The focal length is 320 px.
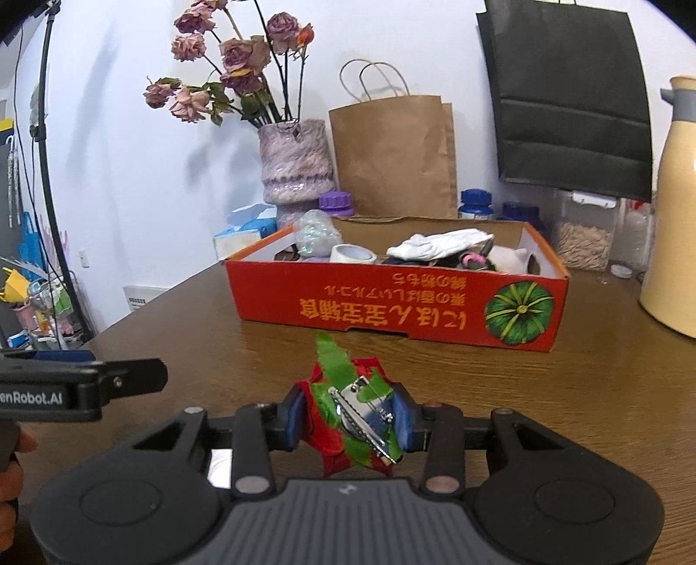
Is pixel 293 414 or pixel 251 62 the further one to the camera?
pixel 251 62

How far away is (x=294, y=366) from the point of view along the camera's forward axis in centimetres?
26.5

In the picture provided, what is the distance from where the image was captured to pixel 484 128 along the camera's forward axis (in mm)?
461

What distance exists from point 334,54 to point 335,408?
64.7cm

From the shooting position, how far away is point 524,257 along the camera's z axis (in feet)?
1.14

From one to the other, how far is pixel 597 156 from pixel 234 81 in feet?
1.80

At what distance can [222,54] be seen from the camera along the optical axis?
1.122 ft

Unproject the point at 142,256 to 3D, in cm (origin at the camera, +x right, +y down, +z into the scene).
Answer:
(-71.1, -19.8, 93.8)

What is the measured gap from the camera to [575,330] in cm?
27.0

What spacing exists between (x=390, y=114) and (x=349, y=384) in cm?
47.9

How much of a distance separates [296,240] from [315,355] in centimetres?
21.1

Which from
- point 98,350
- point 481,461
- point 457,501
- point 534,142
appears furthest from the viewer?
point 534,142

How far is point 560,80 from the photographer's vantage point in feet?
0.96

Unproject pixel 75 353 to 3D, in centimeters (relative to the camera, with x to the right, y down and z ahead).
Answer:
(-20.3, 2.9, 17.5)

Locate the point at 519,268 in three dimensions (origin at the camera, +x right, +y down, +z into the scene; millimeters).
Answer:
(204, -54, 347)

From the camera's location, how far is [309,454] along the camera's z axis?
0.18m

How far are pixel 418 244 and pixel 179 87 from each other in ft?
1.93

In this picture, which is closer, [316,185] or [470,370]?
[470,370]

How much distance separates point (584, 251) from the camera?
1.299ft

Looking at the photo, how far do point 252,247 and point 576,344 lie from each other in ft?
1.18

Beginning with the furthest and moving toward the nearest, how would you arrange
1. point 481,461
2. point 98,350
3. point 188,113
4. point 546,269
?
point 188,113, point 98,350, point 546,269, point 481,461

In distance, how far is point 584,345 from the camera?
0.805 feet

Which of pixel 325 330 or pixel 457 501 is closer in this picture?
pixel 457 501
